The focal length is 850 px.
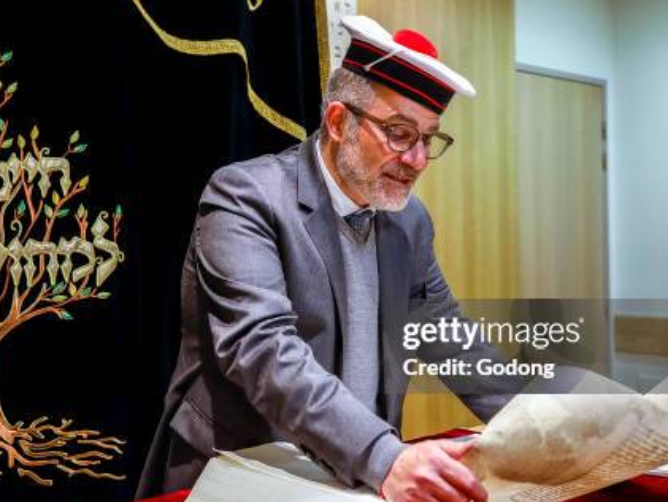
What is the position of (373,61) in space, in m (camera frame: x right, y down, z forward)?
(0.08, -0.38, 1.68)

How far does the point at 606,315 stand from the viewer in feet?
18.1

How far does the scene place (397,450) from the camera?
1.17 meters

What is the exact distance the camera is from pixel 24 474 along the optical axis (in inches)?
94.1

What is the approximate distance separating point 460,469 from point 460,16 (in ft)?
11.0

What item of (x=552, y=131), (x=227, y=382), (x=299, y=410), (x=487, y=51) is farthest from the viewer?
(x=552, y=131)

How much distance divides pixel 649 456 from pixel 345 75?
1.00 m

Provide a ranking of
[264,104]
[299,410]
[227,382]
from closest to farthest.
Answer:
1. [299,410]
2. [227,382]
3. [264,104]

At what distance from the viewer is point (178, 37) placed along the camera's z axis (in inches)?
107

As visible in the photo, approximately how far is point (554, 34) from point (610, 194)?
1.13m

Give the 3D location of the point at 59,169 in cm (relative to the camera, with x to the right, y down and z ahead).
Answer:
(-81, -24, 245)

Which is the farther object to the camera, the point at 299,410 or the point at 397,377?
the point at 397,377

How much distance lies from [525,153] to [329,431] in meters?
4.03

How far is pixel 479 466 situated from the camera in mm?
1071

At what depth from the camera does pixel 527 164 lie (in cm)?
501

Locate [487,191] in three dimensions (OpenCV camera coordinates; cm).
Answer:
(77, -30, 426)

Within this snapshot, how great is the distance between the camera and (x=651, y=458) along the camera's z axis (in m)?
1.09

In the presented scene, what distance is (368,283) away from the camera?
71.7 inches

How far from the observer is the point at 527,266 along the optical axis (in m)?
4.97

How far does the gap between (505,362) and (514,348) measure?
120 inches

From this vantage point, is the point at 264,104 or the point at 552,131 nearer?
the point at 264,104

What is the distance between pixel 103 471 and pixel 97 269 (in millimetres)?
613

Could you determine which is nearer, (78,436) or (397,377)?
(397,377)
